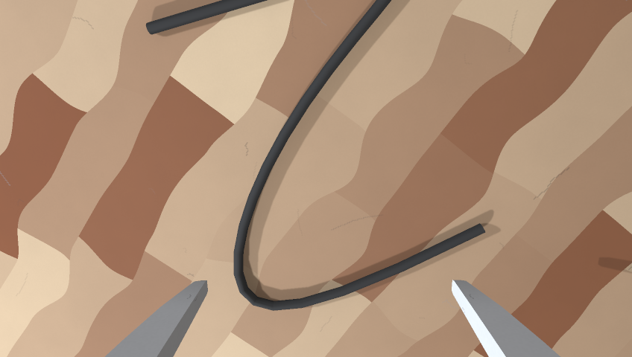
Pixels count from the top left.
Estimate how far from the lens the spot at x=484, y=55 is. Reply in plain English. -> Looking through the camera, the spot at x=484, y=55 is about 194 millimeters away.
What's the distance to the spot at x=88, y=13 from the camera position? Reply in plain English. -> Relative to the camera, the spot at x=88, y=13 sits at a depth of 200 millimeters.
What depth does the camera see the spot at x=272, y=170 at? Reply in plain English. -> In this image, the depth of the spot at x=272, y=170 is roughly 217 millimeters.
